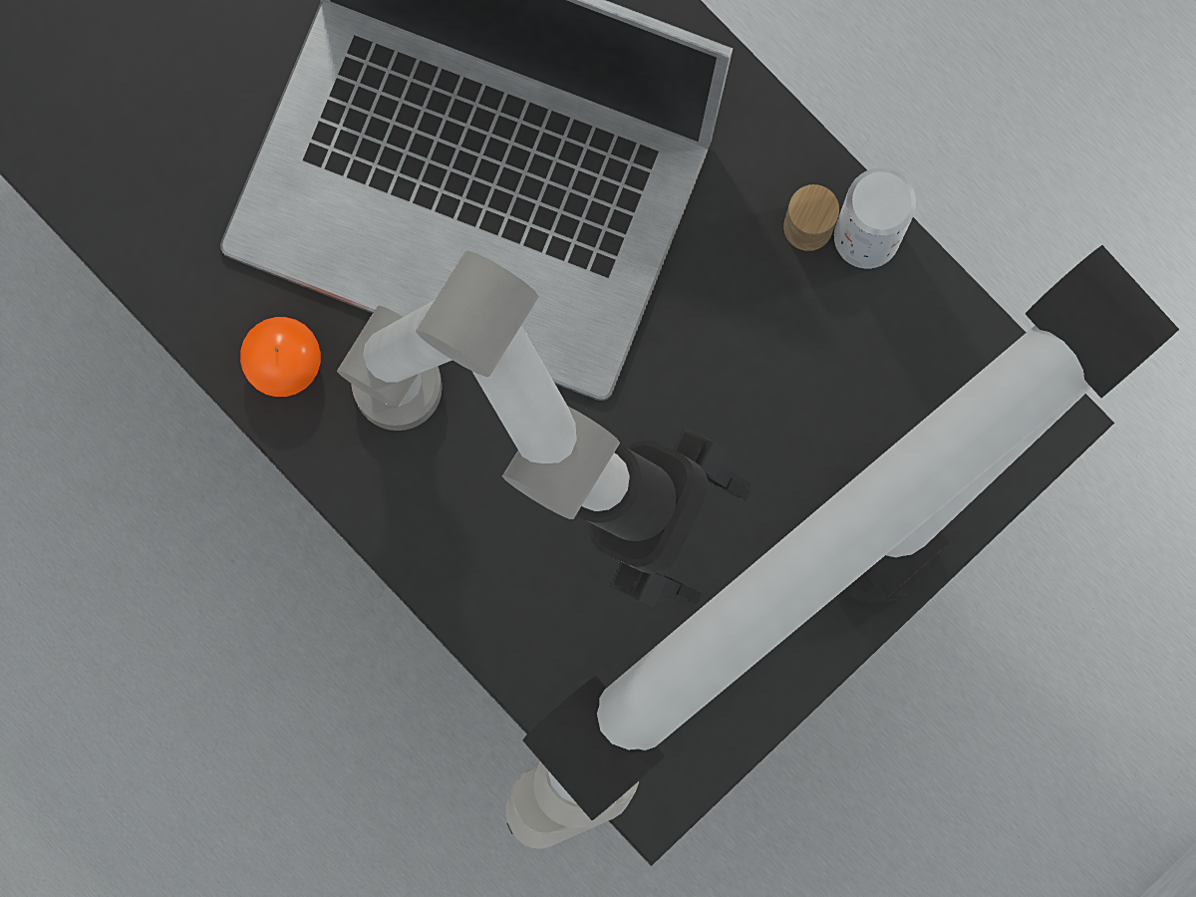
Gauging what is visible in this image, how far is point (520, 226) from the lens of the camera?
2.57 metres

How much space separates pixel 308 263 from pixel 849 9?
88.7 cm

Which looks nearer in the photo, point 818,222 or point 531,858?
point 818,222

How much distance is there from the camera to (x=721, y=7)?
3244 millimetres

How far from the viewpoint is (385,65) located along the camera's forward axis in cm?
258.5

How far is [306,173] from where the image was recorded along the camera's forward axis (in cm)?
257.3

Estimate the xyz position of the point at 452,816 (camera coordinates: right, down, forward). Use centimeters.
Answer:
(-14.1, 35.8, 312.6)

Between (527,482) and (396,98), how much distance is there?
0.63m

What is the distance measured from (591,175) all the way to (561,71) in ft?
0.30

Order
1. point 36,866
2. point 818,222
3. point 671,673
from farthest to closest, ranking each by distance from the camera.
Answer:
1. point 36,866
2. point 818,222
3. point 671,673

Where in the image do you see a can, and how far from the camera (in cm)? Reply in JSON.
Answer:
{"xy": [874, 217], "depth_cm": 244.5}

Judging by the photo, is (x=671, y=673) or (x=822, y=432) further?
(x=822, y=432)

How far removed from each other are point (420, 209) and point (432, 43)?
0.14m

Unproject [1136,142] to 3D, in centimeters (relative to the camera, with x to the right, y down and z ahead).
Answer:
(54.0, -30.7, 322.6)

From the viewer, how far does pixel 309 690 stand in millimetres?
3143

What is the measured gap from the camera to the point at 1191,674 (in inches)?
123.99

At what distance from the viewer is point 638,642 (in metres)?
2.53

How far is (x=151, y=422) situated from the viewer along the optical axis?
318.1 cm
